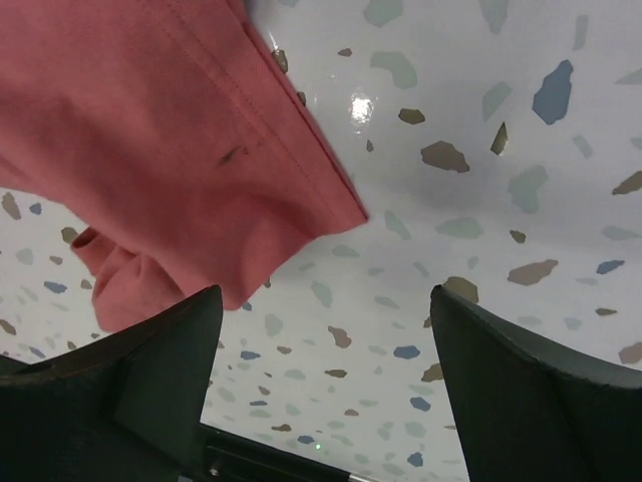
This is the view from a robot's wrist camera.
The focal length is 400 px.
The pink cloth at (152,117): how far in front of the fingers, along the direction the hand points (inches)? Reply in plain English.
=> Ignoring sideways offset, the pink cloth at (152,117) is ahead of the fingertips along the gripper's axis by 2.4 inches.
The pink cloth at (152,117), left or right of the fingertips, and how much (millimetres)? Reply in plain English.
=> Relative to the jaws, the side-to-side position of the pink cloth at (152,117) is 71 millimetres to the left.
